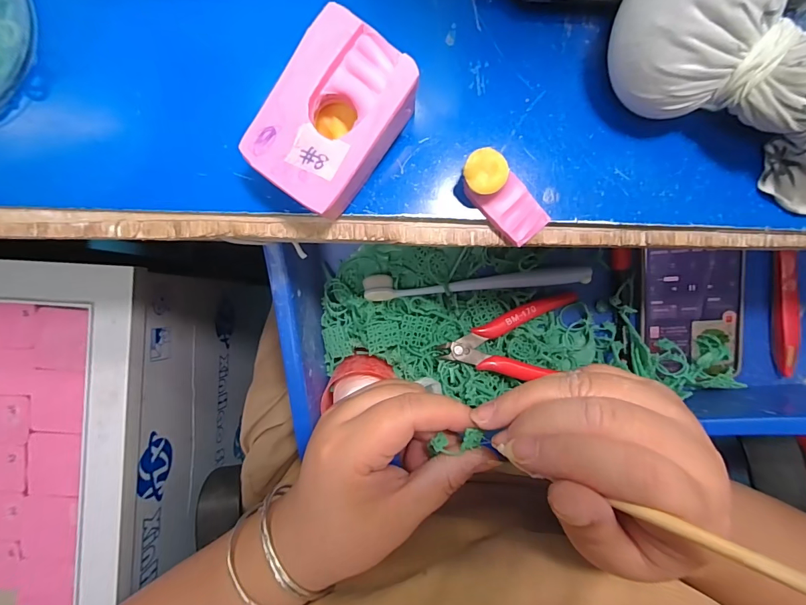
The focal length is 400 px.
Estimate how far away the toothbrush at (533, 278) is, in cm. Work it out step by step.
Edges: (364, 288), (591, 280)
Real size parallel to the image plane ≈ 18.1 cm
Size in the image = √((591 − 364)² + (288 − 280)²) = 227 px
Depth = focal length × real size / size in the image = 400 × 18.1 / 227 = 31.9 cm
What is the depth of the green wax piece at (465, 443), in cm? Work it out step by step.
Edges: (428, 445), (485, 438)
Real size parallel to the image plane ≈ 2.7 cm
Size in the image = √((485 − 428)² + (445 − 438)²) = 57 px
Depth = focal length × real size / size in the image = 400 × 2.7 / 57 = 18.9 cm
